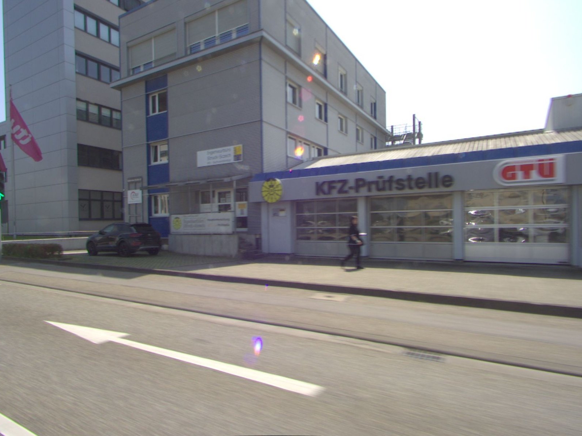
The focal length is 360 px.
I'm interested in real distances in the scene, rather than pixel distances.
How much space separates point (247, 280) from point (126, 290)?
278 centimetres

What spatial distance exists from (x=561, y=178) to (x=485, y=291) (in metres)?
5.98

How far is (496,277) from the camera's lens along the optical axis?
9.93 metres

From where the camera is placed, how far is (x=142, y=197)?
834 inches

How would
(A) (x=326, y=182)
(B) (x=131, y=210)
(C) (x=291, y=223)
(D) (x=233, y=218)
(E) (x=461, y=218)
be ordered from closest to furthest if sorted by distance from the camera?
(E) (x=461, y=218) → (A) (x=326, y=182) → (C) (x=291, y=223) → (D) (x=233, y=218) → (B) (x=131, y=210)

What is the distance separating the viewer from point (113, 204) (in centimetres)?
2842

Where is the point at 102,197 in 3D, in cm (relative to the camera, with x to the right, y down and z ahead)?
(-1490, -156, 2763)

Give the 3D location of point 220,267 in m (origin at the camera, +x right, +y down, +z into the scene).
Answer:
(-2.45, 1.65, 12.20)

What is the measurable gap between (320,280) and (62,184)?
78.4ft

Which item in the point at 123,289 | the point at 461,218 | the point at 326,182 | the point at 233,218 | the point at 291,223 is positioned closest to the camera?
the point at 123,289

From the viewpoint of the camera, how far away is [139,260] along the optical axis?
14220 millimetres

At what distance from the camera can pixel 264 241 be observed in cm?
1703

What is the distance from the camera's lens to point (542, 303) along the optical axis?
21.3ft

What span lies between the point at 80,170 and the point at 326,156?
1813 cm

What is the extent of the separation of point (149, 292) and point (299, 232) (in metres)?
12.6

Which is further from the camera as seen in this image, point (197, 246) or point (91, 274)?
point (197, 246)

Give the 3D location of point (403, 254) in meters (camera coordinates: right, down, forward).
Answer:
(4.45, 1.42, 14.37)

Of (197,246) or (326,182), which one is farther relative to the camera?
(197,246)

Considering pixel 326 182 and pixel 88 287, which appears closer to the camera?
pixel 88 287

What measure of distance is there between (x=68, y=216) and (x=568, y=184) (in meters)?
27.8

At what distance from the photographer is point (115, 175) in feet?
93.8

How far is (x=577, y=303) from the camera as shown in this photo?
649cm

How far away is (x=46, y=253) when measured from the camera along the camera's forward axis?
530 inches
